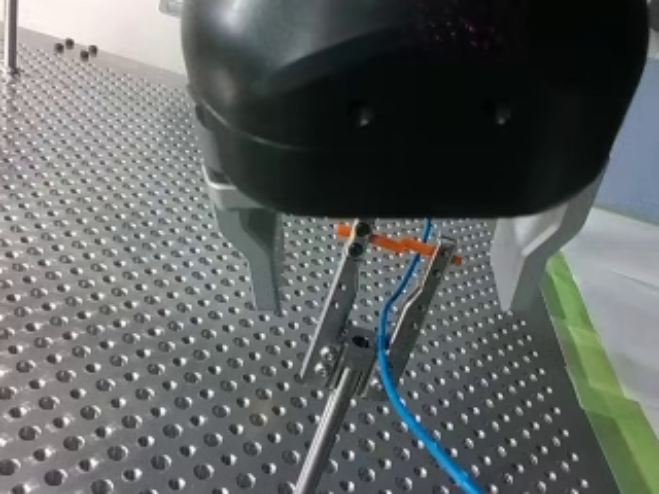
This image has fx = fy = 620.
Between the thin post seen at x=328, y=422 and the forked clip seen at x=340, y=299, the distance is 5 centimetres.
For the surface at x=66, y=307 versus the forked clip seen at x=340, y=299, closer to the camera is the forked clip seen at x=340, y=299.
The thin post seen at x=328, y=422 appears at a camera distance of 22 centimetres.
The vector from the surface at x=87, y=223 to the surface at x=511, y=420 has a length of 32 centimetres.
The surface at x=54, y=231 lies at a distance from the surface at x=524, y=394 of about 33 centimetres.
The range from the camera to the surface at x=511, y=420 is 39 centimetres.
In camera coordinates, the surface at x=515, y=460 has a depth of 36 centimetres.
